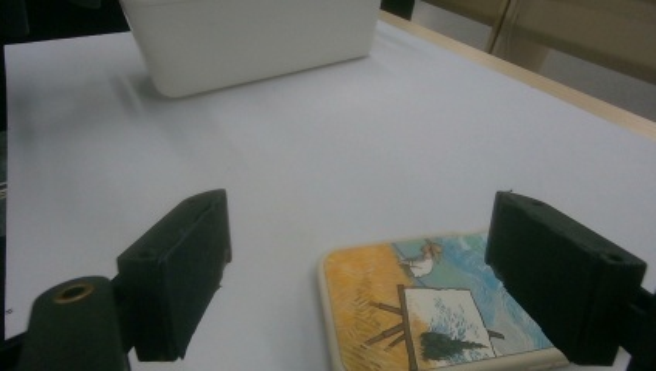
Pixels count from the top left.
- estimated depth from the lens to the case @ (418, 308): 174 mm
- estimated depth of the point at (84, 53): 409 mm
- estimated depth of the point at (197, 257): 77 mm
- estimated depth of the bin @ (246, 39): 333 mm
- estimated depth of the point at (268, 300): 187 mm
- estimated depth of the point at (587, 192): 264 mm
